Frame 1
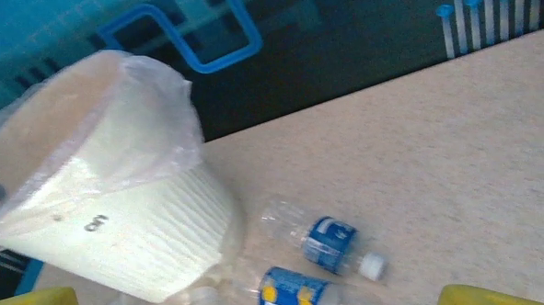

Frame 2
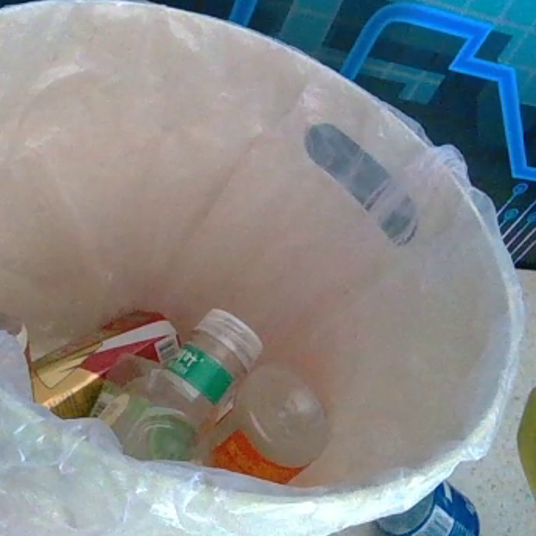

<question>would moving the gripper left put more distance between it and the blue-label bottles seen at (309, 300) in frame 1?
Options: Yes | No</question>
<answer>Yes</answer>
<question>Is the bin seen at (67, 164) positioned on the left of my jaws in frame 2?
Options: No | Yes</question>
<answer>Yes</answer>
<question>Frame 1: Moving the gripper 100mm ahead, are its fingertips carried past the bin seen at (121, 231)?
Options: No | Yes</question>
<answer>No</answer>
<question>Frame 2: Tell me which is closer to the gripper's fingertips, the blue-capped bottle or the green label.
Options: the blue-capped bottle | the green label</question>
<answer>the green label</answer>
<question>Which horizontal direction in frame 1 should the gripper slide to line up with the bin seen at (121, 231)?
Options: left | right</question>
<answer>left</answer>
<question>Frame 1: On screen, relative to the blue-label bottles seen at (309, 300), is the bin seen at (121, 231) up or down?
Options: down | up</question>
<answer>up</answer>
